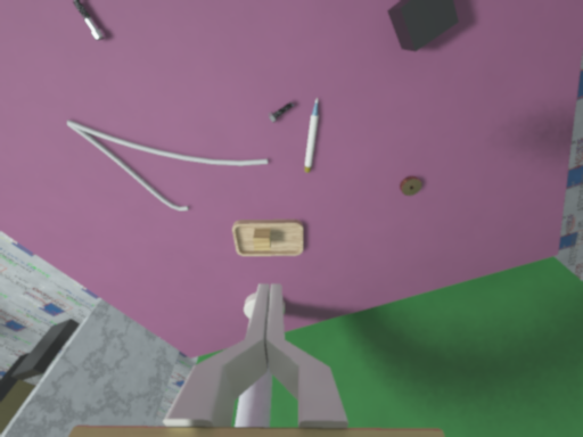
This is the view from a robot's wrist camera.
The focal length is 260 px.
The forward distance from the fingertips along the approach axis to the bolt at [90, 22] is 28.5 cm.
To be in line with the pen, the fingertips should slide 3.3 cm to the right.
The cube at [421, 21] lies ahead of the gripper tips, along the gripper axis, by 25.4 cm.
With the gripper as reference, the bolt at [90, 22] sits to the left.
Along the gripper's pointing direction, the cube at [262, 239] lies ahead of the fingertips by 26.9 cm.
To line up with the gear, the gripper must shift right.
